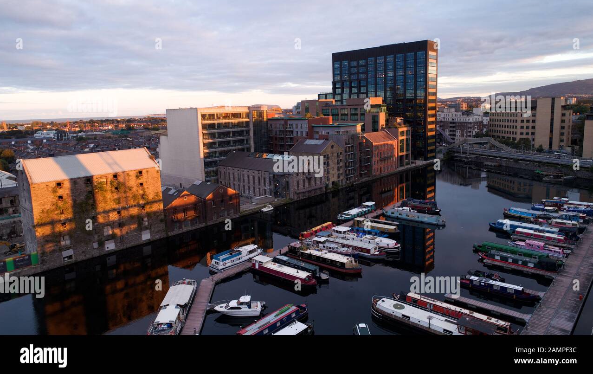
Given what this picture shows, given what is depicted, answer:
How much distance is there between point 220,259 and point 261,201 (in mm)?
27433

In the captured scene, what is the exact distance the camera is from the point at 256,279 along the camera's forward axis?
133ft

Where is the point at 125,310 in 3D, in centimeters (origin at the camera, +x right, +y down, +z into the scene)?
(-1476, 1070, 3433)

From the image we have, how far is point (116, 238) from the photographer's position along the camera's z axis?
46.8m

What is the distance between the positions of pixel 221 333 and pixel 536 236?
39.2 metres

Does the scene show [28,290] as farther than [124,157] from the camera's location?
No

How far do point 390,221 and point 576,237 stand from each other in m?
22.7

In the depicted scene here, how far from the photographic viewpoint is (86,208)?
1742 inches

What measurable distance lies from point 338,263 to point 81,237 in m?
28.4

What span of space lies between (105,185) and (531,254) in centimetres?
4759

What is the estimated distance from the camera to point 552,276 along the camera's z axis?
37.9 metres

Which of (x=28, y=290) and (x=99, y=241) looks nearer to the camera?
(x=28, y=290)

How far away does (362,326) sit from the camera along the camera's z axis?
29.4m

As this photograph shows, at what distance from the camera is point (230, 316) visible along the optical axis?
108 ft

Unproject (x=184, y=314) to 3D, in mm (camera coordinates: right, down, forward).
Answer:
(-9057, 10374, 32181)

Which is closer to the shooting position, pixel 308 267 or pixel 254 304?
pixel 254 304

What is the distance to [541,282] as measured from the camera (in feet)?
124

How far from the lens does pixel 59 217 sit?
42.2 meters

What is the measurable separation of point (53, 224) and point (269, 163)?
3769cm

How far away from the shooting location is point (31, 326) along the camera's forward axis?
103 feet

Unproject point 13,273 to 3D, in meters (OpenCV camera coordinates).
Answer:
(-27.87, 8.53, 39.14)
